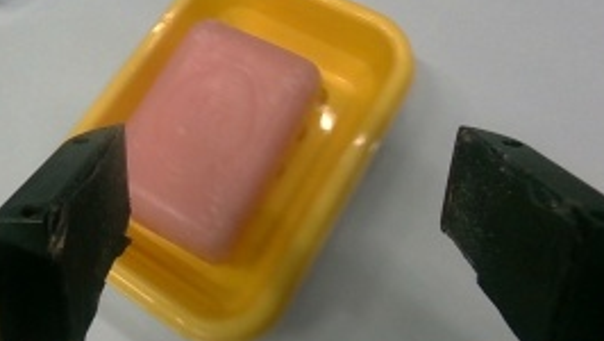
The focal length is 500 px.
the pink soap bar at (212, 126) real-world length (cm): 7.5
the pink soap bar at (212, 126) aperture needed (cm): 5.1
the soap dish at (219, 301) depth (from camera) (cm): 16.6
